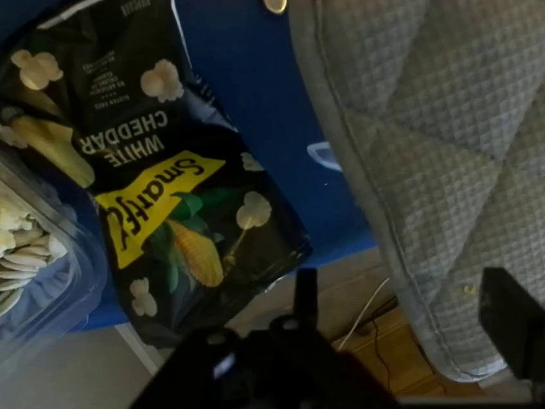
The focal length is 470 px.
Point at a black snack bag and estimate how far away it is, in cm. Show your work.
Position in the image: (92, 97)
Edge pixels: (39, 27), (251, 298)
Span in the image = √((251 − 39)² + (298 − 27)²) = 344 px
Actual span ≈ 16.1 cm
Distance = focal length × actual span / span in the image = 470 × 16.1 / 344 = 22.0 cm
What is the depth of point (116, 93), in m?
0.226
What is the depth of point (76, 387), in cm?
93.9
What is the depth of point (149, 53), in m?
0.224
